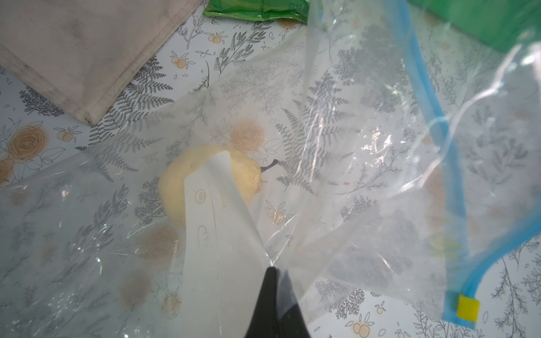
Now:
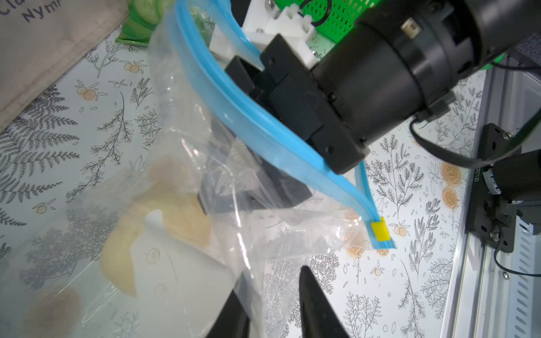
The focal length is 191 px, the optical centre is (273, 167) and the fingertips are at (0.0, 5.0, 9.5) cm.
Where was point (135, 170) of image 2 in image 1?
[219, 131]
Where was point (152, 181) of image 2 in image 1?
[232, 142]
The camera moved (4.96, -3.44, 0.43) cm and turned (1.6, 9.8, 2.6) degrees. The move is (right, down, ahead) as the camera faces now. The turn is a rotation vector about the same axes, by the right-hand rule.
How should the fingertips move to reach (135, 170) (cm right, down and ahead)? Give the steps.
Same point in image 1: (219, 131)
Lens distortion: small
Corrected for the turn = (219, 131) rotated by (-1.6, -9.8, -2.6) degrees = (180, 138)
Parallax in x = 180 - 135 = 45 px
Pixels from centre = 180 - 273 = -93 px
Depth = (focal length * move right - pixels from centre * move ahead) / parallax = (191 * 4.96 - (-93) * 0.43) / 45 = (947.36 - (-39.99)) / 45 = 987.35 / 45 = 21.9 cm
Right of the camera ~ -16.0 cm
Down from the camera ~ 0.3 cm
Offset = (right, down, depth) - fingertips = (-16.0, 0.3, 21.9) - (0.0, 5.0, 9.5) = (-16.0, -4.7, 12.4) cm
Would the fingertips close on that exact spot? no
